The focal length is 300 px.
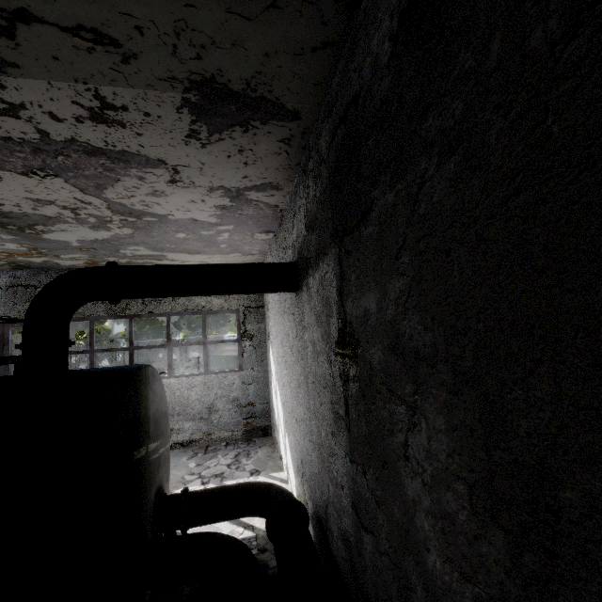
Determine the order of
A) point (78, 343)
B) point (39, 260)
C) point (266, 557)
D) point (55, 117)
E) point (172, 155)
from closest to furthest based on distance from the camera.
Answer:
point (55, 117) → point (172, 155) → point (266, 557) → point (39, 260) → point (78, 343)

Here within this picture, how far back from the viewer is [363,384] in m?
2.95

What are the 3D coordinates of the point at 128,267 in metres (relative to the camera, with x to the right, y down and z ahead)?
(-2.91, -0.56, 5.08)

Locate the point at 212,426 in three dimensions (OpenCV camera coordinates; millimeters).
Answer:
(-3391, 4791, 11484)

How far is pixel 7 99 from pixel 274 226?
5318 mm

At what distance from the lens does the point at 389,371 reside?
7.95ft

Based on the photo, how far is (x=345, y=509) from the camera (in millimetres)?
3646

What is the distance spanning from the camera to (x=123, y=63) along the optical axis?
2990mm

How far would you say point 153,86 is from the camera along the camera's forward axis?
10.8 ft

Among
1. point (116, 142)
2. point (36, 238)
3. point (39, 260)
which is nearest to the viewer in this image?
point (116, 142)

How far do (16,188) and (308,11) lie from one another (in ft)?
18.6

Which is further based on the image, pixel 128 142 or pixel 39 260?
pixel 39 260

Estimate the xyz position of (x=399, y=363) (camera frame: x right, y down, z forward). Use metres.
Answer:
(0.74, 0.47, 2.28)

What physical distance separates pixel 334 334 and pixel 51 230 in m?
7.63

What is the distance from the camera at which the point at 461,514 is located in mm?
1702

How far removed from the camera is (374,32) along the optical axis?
7.86ft

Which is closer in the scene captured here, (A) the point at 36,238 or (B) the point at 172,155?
(B) the point at 172,155

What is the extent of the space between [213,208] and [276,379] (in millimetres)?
5657

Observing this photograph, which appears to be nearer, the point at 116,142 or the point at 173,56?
the point at 173,56

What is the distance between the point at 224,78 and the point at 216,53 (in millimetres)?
302

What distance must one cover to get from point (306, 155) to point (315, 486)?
543 cm

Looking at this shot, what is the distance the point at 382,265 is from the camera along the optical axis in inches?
96.9

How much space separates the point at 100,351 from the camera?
36.0ft
